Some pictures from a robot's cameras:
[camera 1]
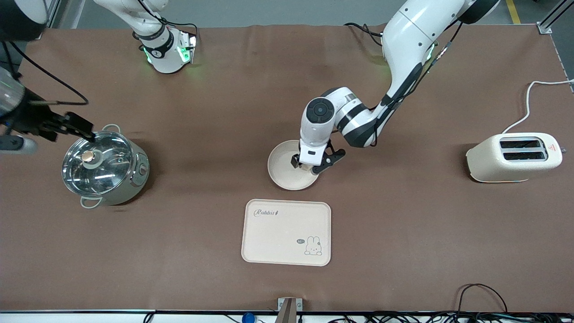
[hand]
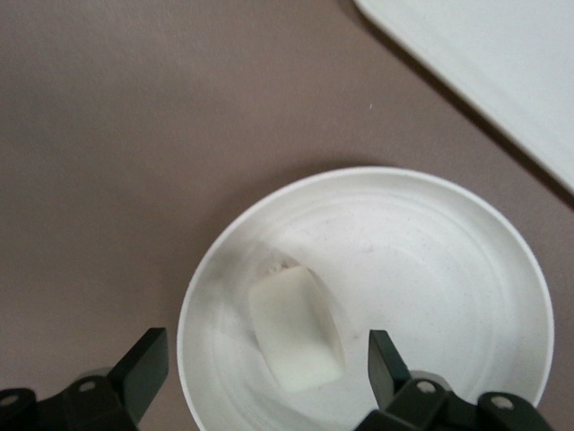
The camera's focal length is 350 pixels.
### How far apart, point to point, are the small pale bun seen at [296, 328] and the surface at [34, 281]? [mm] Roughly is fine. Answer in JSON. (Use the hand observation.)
{"result_mm": 156}

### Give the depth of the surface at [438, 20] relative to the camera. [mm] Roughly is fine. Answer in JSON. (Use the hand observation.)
{"result_mm": 170}

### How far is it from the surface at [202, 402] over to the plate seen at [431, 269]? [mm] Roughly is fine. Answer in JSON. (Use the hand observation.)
{"result_mm": 147}

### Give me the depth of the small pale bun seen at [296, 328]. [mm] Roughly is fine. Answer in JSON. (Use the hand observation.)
{"result_mm": 162}

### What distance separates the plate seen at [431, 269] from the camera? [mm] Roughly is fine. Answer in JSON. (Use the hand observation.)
{"result_mm": 196}

